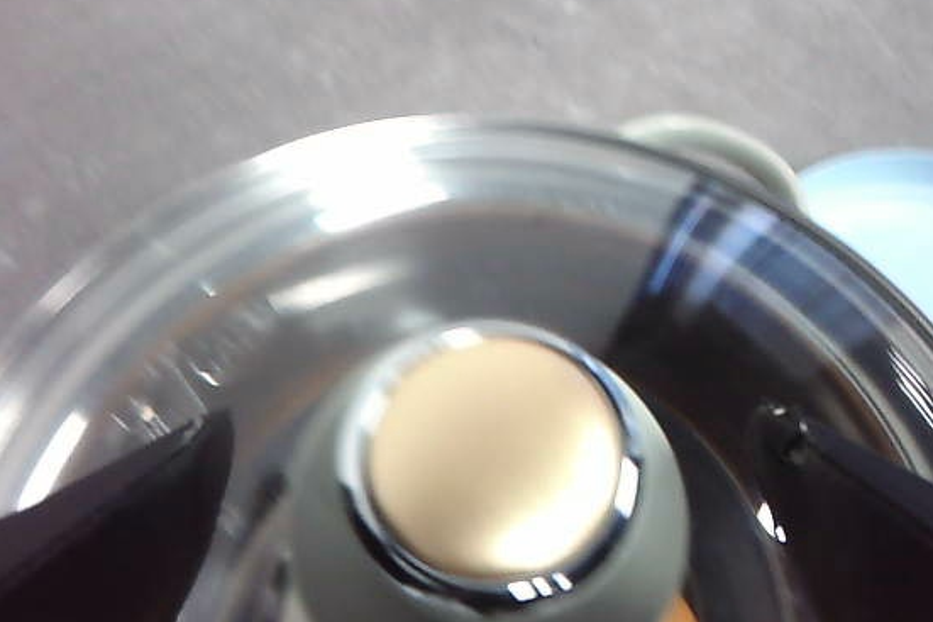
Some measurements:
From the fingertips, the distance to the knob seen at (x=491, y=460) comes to 1.4cm.
